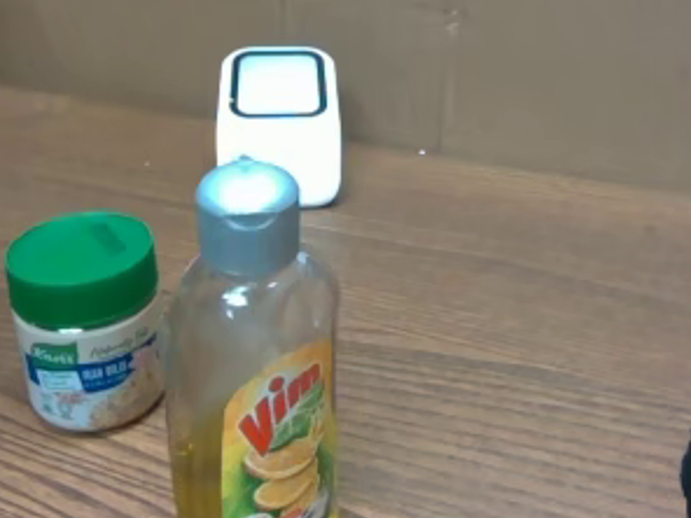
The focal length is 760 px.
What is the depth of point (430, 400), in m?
0.376
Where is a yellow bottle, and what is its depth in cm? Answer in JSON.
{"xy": [250, 318], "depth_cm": 22.8}
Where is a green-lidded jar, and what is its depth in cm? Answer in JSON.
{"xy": [80, 260], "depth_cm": 33.4}
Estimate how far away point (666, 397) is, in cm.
37.6
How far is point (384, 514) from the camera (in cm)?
31.2
